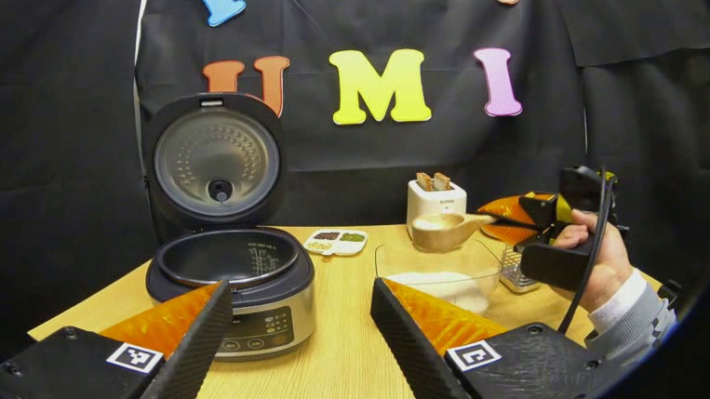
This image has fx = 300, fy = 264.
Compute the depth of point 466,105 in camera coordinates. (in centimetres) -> about 93 centimetres
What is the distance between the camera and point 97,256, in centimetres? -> about 71 centimetres
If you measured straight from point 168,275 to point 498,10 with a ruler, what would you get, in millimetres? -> about 1309 millimetres
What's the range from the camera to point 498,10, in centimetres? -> about 82 centimetres
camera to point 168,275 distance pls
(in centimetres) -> about 29 centimetres
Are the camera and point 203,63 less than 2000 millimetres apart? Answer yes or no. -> yes
